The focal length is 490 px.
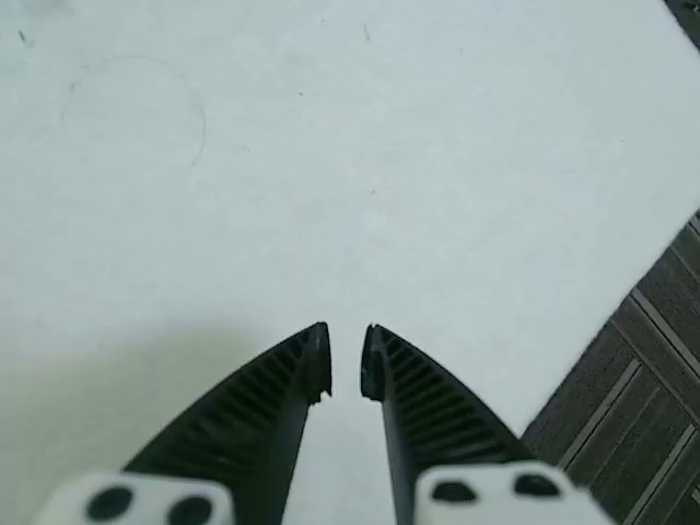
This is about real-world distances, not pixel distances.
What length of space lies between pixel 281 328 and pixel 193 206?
4.8 cm

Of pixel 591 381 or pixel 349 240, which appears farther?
pixel 591 381

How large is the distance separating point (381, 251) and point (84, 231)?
0.304ft

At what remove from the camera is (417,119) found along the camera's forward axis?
0.567 feet

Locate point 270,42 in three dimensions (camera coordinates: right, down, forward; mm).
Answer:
(-29, -71, 160)

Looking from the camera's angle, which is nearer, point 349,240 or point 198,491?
point 198,491

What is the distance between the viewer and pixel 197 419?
9.3 cm

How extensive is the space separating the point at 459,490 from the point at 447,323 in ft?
0.344

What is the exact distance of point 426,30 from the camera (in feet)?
0.565

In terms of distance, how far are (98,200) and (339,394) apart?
0.098 metres

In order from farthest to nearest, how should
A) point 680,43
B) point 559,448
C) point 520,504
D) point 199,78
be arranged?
point 559,448 > point 680,43 > point 199,78 > point 520,504

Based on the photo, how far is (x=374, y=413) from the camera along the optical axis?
0.173 meters

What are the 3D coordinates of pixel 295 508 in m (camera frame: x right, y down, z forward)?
(-0.022, 0.083, 0.167)

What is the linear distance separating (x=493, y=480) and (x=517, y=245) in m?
0.121

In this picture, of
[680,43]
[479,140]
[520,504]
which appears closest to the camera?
[520,504]

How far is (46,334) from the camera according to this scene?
14.6cm

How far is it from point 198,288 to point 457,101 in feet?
0.361

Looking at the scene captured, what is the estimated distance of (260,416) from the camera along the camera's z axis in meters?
0.095

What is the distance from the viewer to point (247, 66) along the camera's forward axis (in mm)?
158

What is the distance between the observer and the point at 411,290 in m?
0.174

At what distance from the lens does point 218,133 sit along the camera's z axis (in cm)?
15.7

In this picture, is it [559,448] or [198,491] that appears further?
[559,448]

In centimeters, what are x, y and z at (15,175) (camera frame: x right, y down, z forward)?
(-10.0, -2.5, 14.3)
